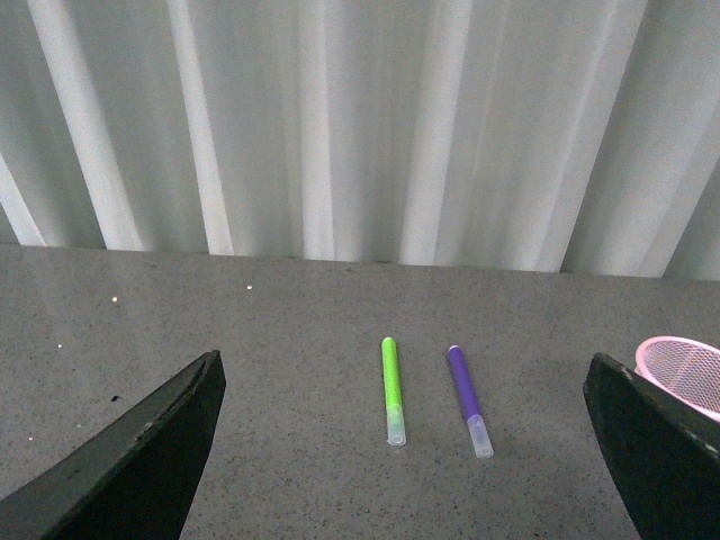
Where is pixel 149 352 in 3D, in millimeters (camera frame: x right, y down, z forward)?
(-231, 84, 491)

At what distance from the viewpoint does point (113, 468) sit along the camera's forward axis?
2.51 inches

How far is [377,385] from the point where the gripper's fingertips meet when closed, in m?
0.373

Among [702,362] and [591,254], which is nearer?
[702,362]

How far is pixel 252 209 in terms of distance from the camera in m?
0.657

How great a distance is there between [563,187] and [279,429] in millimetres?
466

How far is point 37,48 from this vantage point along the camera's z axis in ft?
1.811

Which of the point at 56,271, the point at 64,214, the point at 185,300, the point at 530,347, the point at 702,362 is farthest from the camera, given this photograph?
the point at 64,214

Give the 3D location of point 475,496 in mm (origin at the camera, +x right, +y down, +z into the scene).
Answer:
(93, 178, 360)

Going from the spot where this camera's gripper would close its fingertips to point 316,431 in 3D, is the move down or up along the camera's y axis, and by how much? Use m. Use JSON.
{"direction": "down", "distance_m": 0.120}

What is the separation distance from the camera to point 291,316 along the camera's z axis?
1.830 ft

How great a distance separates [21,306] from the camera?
55.5 cm

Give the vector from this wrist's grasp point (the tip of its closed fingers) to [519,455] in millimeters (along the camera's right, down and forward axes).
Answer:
(132, 137, 294)

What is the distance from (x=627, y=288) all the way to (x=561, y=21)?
0.372 meters

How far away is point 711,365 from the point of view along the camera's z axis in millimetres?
376

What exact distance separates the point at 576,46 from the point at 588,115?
0.080 meters

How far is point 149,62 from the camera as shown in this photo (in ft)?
1.849

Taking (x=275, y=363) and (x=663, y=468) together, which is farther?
(x=275, y=363)

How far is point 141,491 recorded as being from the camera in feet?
0.226

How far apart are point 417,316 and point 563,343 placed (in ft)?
0.572

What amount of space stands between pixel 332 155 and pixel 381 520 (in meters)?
0.419

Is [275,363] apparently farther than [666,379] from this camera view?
Yes

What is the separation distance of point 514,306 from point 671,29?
370 mm

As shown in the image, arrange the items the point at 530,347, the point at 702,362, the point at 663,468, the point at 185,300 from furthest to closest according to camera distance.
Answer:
the point at 185,300, the point at 530,347, the point at 702,362, the point at 663,468

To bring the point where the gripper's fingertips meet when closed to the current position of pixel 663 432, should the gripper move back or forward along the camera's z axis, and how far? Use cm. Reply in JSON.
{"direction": "back", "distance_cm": 2.5}

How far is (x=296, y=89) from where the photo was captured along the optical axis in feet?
1.856

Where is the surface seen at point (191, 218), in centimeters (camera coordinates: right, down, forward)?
(-25.8, -8.8, 68.7)
